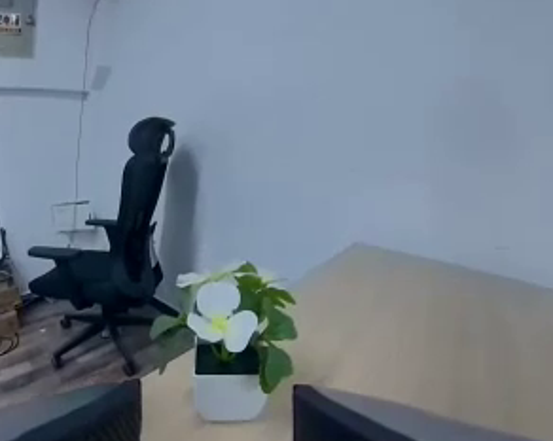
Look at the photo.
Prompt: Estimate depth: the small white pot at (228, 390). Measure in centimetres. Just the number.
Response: 21.5

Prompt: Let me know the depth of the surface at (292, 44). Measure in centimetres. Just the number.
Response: 97.3

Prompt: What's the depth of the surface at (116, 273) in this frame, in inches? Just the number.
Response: 41.3

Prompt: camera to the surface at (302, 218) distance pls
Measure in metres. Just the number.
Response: 1.059

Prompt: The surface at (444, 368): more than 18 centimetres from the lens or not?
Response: yep

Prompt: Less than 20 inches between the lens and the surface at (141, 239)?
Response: nope

